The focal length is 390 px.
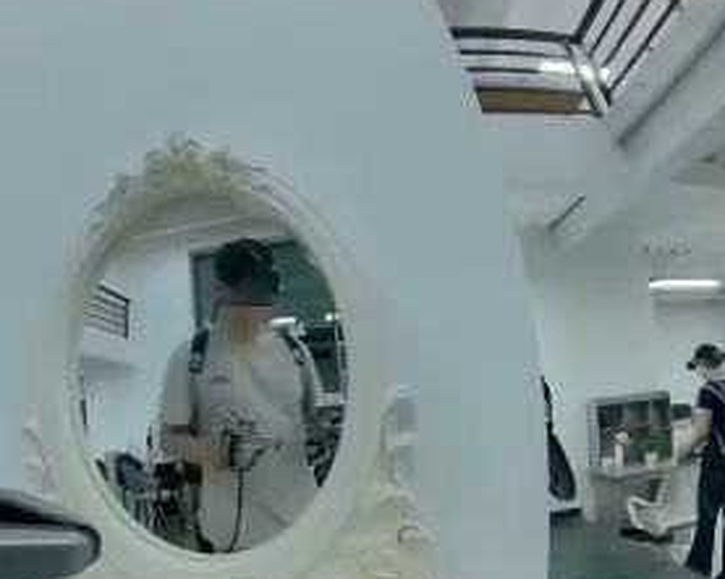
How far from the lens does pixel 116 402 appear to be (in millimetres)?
551

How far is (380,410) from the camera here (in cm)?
50.1

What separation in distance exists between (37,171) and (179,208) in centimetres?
35.7

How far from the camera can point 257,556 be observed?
43.6cm

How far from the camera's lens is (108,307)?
0.58m

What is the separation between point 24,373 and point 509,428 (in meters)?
0.80

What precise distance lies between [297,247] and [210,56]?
44.1 centimetres

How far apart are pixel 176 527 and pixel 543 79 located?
11.201 ft

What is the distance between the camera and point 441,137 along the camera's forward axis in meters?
0.68

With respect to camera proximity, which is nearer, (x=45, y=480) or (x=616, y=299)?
(x=45, y=480)

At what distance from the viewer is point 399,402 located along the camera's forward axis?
503 millimetres

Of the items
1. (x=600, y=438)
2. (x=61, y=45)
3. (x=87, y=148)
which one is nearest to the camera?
(x=87, y=148)

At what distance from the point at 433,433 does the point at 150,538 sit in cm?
46.2

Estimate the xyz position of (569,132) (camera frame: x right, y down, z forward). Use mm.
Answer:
(1409, -1086, 2703)

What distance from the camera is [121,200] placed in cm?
56.9

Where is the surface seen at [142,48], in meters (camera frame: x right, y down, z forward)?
(-0.416, -0.532, 0.720)

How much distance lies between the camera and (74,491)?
44.2cm

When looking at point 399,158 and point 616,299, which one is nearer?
point 399,158

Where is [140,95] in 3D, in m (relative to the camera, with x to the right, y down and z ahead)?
(-0.398, -0.398, 0.679)

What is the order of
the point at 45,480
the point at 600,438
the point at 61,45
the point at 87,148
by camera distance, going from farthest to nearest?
the point at 600,438, the point at 61,45, the point at 87,148, the point at 45,480

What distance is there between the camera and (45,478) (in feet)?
1.45

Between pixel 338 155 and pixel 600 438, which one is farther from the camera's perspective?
pixel 600 438

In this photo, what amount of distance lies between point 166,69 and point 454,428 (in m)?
0.82
